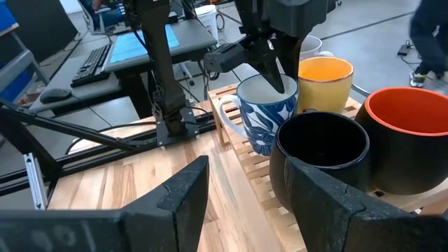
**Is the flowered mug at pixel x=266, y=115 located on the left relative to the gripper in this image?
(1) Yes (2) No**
2

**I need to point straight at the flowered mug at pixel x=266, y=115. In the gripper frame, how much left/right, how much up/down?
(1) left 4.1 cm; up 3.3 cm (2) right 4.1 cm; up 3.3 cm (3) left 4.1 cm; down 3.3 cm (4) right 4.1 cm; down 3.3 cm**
4

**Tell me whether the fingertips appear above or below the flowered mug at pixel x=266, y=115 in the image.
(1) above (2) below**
2

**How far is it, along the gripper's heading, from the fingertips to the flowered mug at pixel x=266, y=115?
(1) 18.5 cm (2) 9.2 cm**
1

